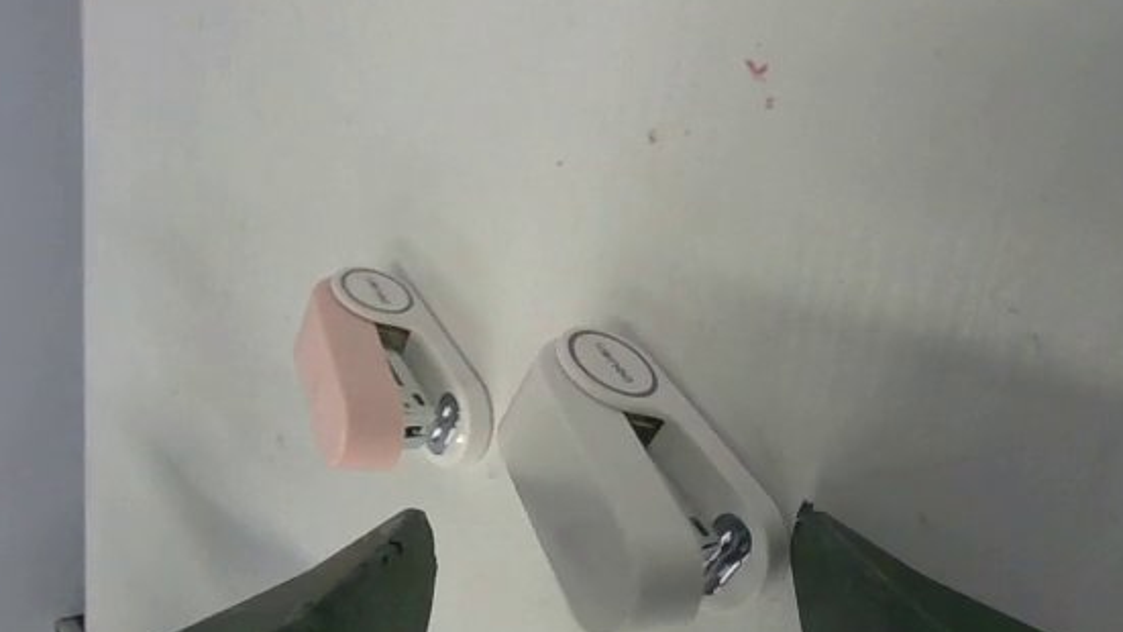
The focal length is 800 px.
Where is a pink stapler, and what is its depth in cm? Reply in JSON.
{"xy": [390, 388], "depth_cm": 20.3}
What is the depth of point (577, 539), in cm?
14.5
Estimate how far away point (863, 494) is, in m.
0.14
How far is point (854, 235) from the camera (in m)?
0.14
